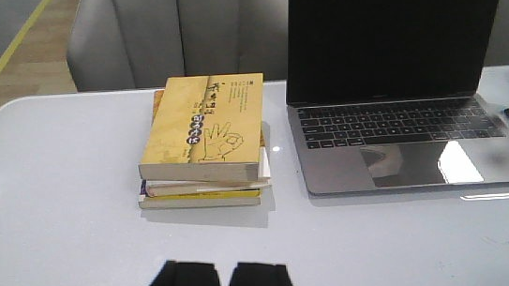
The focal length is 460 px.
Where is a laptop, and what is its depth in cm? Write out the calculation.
Position in the image: (388, 114)
Edges: (287, 93), (478, 81)
Apparent span = sqrt((478 - 287)^2 + (93 - 81)^2) = 191 px
Physical span: about 29.9 cm
Depth = focal length * physical span / apparent span = 460 * 29.9 / 191 = 72.0 cm
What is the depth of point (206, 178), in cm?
55.9
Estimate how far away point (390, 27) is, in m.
0.67
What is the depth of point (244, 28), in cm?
101.3
